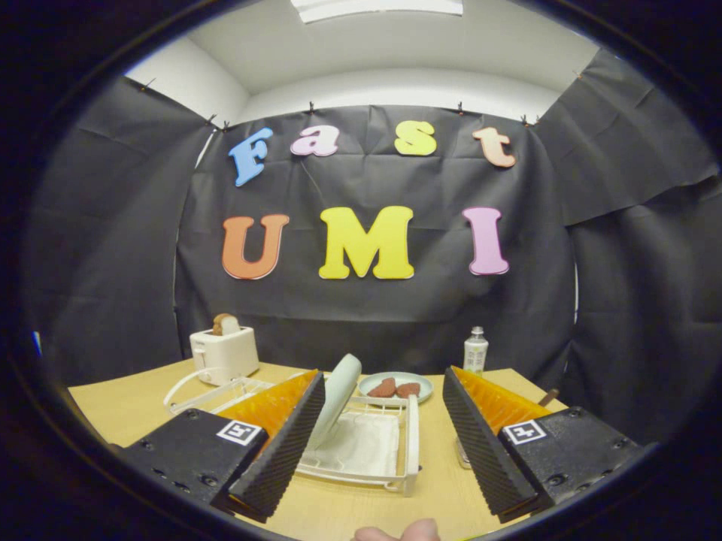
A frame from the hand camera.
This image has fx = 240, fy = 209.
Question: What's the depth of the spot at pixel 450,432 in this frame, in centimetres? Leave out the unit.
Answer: 34.5

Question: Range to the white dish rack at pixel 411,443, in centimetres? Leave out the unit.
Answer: 21.0

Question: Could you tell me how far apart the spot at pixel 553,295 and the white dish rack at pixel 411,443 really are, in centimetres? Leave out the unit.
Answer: 92.5

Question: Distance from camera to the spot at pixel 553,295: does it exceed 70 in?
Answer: No.

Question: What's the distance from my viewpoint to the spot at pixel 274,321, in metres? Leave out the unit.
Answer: 0.877

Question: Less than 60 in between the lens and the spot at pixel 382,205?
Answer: Yes.

